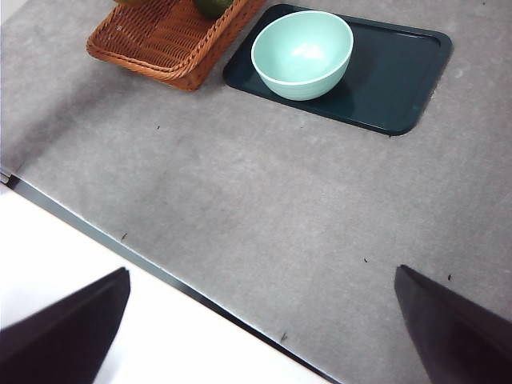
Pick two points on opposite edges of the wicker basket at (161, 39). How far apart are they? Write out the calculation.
True span: about 19.7 cm
Opposite edges: (86, 45), (228, 45)
Span in the image = 228 - 86 = 142 px
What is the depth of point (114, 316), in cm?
11.2
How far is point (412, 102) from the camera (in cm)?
42.0
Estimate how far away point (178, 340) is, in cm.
35.7
